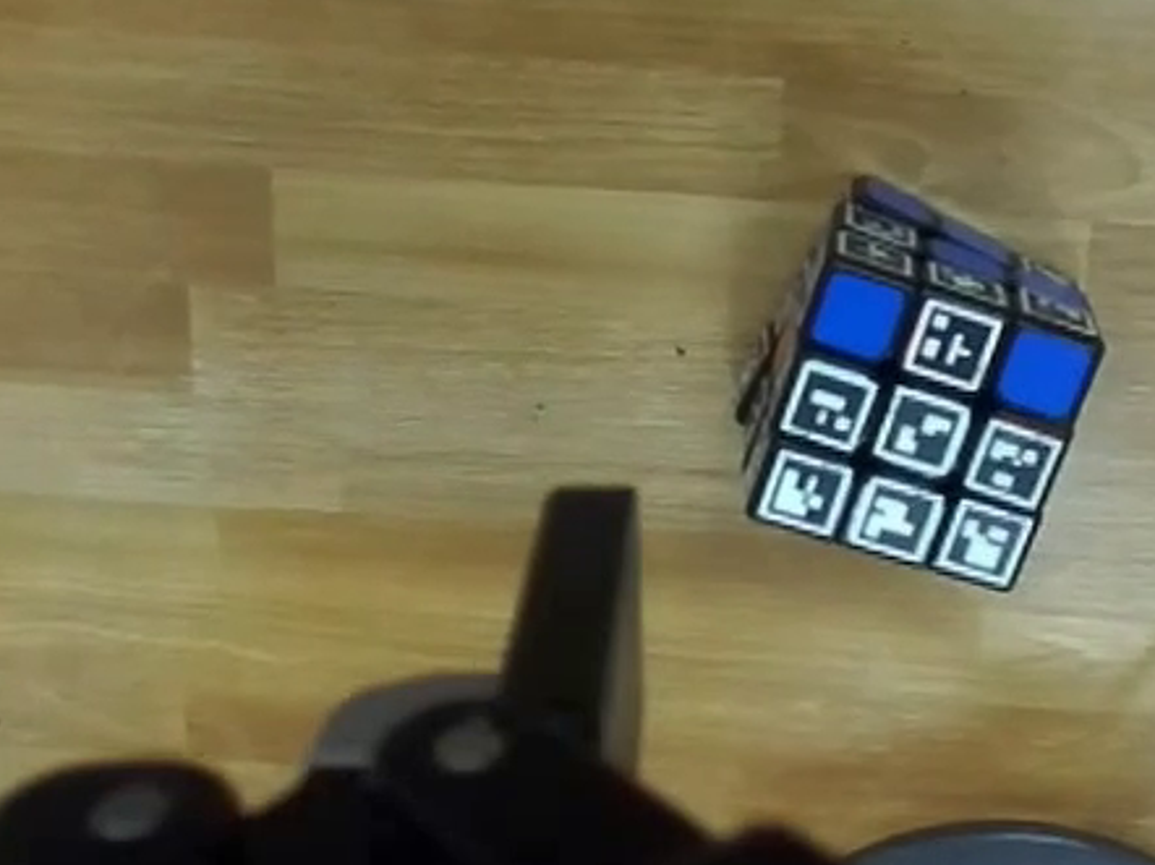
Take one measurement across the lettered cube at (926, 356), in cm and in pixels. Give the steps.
Real size: about 7.1 cm
Edges: (858, 548), (973, 228)
Apparent size = sqrt((973 - 858)^2 + (548 - 228)^2) = 340 px
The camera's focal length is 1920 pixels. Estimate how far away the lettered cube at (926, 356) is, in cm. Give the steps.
Distance = focal length * real size / apparent size = 1920 * 7.1 / 340 = 40.1 cm
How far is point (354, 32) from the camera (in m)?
0.405
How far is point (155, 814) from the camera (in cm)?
10.6
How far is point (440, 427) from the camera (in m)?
0.434
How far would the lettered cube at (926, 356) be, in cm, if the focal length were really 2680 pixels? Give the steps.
Distance = focal length * real size / apparent size = 2680 * 7.1 / 340 = 56.0 cm
